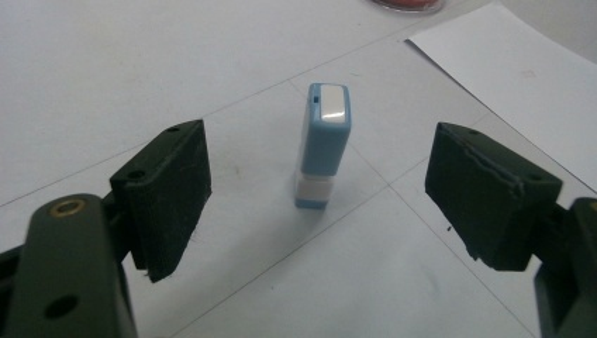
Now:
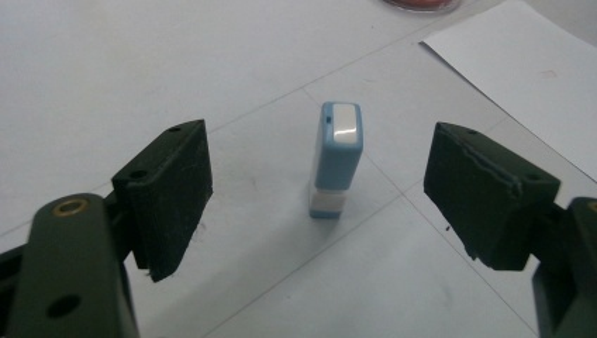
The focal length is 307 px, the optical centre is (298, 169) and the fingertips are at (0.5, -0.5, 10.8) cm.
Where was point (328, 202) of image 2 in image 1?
[315, 189]
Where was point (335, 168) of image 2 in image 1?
[322, 151]
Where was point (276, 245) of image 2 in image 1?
[261, 235]
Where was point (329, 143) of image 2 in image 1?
[316, 122]
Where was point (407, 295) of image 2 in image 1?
[394, 285]
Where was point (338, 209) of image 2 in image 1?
[324, 198]
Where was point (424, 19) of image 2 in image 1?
[410, 18]
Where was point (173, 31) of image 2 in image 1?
[157, 21]
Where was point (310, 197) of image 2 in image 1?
[296, 186]
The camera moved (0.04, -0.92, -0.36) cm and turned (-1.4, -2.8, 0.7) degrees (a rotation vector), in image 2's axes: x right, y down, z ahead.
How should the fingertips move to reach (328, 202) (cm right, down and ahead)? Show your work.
In image 1: (315, 189)
Lens distortion: small
Without the rotation = (315, 189) rotated by (1.4, 2.8, -0.7) degrees = (330, 181)
Parallax in y = 181 - 202 = -21 px
Pixels from centre = 181 - 169 = 12 px
Depth = (focal length * move down - pixels from centre * move ahead) / parallax = (307 * (-0.92) - 12 * (-0.36)) / (-21) = (-282.44 - (-4.32)) / (-21) = -278.12 / (-21) = 13.2 cm
Right of the camera = (x - centre x) * depth / focal length = (328 - 298) * 13.2 / 307 = 1.3 cm
Down from the camera = (y - centre y) * depth / focal length = (202 - 169) * 13.2 / 307 = 1.4 cm
From the fingertips = (right, down, depth) - fingertips = (1.3, 1.4, 13.2) - (0.5, -0.5, 10.8) = (0.8, 1.9, 2.4) cm
If I closed now, would that point be between the fingertips? no
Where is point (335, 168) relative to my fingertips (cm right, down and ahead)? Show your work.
In image 1: (322, 151)
Lens distortion: small
Without the rotation = (322, 151) rotated by (1.4, 2.8, -0.7) degrees = (337, 143)
Parallax in y = 143 - 168 = -25 px
Pixels from centre = 143 - 169 = -26 px
Depth = (focal length * move down - pixels from centre * move ahead) / parallax = (307 * (-0.92) - (-26) * (-0.36)) / (-25) = (-282.44 - 9.36) / (-25) = -291.8 / (-25) = 11.7 cm
Right of the camera = (x - centre x) * depth / focal length = (335 - 298) * 11.7 / 307 = 1.4 cm
Down from the camera = (y - centre y) * depth / focal length = (168 - 169) * 11.7 / 307 = 0.0 cm
From the fingertips = (right, down, depth) - fingertips = (1.4, 0.0, 11.7) - (0.5, -0.5, 10.8) = (0.9, 0.5, 0.9) cm
If I closed now, would that point be between the fingertips? maybe
